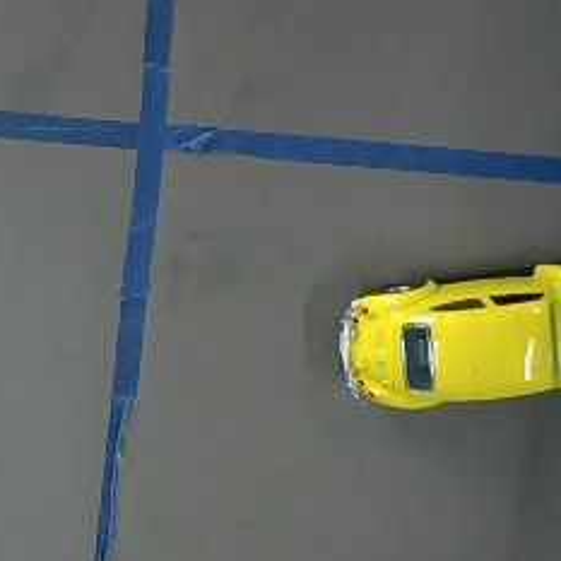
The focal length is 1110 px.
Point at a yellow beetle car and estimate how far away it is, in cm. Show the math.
Location: (552, 326)
Endpoints: (482, 279), (496, 399)
Size in pixels = √((496 − 482)² + (399 − 279)²) = 121 px
True size ≈ 4.5 cm
Distance from the camera = focal length × true size / size in pixels = 1110 × 4.5 / 121 = 41.3 cm
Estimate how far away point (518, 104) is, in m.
0.422
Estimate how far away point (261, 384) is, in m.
0.442
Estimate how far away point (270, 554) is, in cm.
45.5
